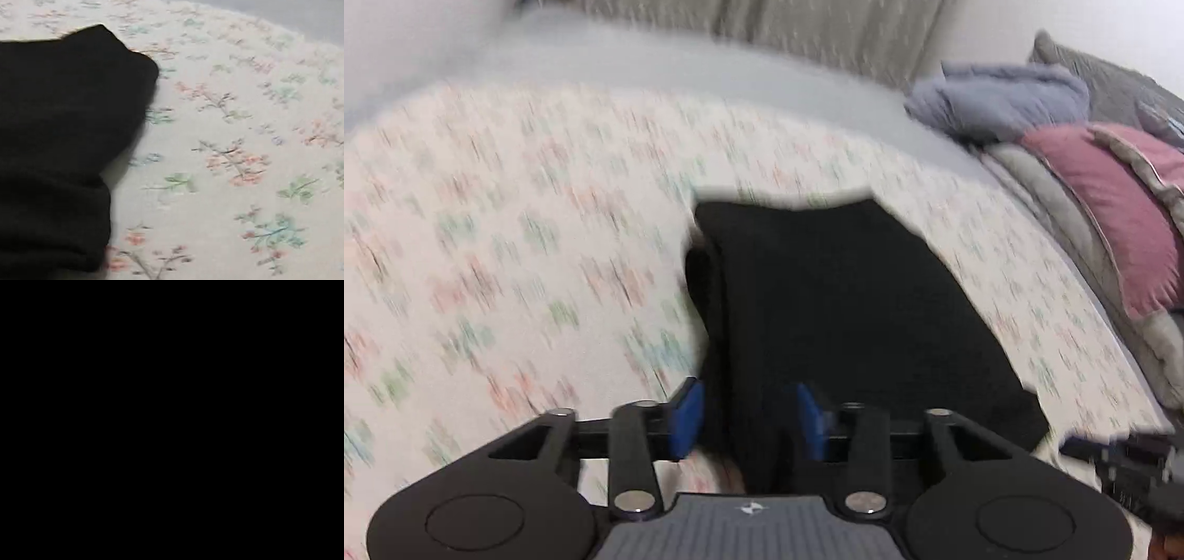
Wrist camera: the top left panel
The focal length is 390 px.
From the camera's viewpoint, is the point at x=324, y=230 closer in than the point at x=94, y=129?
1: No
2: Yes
2
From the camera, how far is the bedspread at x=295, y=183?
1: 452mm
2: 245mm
2
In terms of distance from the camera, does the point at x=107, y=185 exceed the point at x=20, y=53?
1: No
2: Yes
1
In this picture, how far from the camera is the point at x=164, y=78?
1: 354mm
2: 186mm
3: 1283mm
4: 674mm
1
